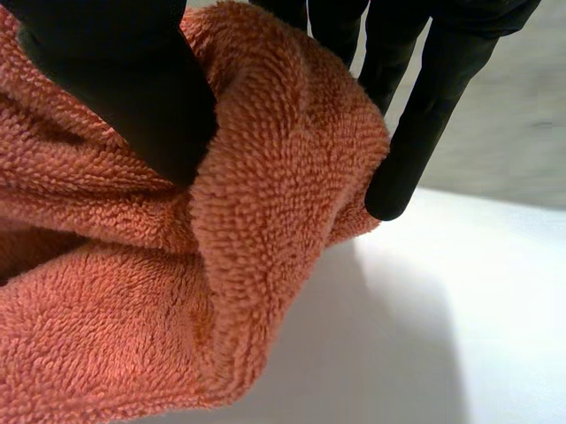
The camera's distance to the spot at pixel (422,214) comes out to 37.4 cm.
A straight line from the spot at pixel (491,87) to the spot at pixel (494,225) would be 20.6 cm long.
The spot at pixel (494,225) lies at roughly 36.3 cm from the camera.
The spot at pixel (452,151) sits 48.9 cm from the camera.
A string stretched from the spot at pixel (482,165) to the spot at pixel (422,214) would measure 17.9 cm.
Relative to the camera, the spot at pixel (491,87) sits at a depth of 45.3 cm.
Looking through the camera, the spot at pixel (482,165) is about 48.1 cm away.
